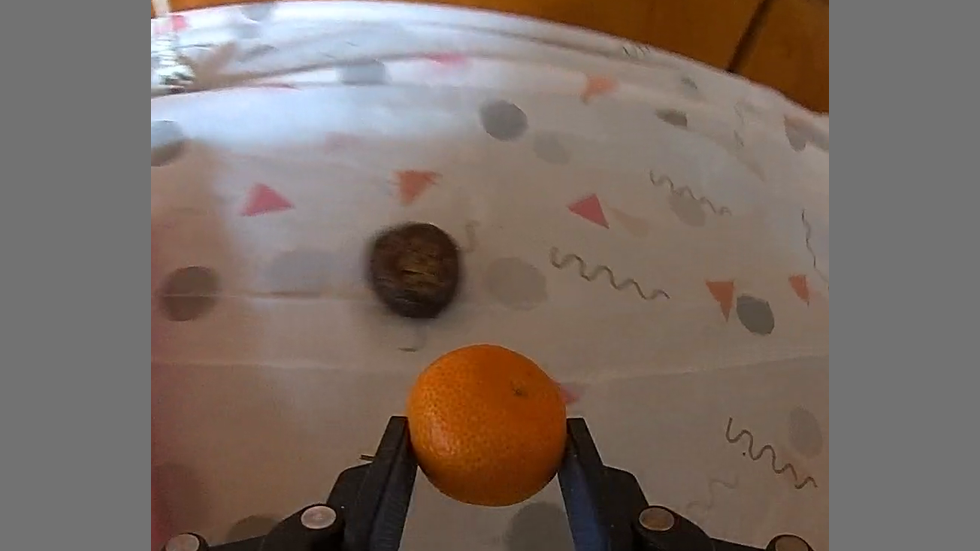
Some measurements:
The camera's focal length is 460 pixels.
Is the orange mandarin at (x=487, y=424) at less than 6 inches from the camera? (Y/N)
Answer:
Y.
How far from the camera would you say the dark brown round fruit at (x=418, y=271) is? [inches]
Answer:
7.5 inches.
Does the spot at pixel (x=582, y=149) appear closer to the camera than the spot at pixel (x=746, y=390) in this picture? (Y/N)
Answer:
N.
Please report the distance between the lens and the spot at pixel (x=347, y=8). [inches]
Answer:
13.1 inches.
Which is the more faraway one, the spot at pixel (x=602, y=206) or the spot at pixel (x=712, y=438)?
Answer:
The spot at pixel (x=602, y=206).
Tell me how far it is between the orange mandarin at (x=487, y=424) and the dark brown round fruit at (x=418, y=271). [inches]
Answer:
4.0 inches.
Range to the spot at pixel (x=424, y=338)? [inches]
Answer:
7.6 inches.
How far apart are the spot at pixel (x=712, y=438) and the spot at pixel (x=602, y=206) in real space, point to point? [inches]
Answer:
5.9 inches.
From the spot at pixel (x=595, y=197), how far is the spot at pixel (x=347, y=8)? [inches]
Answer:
10.4 inches.
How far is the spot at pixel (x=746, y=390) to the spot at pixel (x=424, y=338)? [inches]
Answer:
6.6 inches.
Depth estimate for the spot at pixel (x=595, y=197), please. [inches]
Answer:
10.9 inches.
